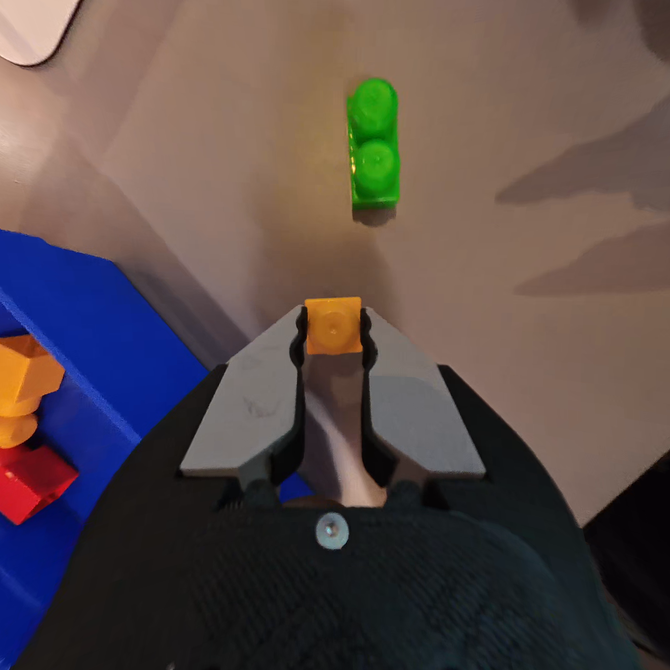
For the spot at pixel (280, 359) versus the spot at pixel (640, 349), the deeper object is the spot at pixel (640, 349).
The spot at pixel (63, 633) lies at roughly 42 millimeters from the camera.
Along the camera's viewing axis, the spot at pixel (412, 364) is 94 millimeters out.
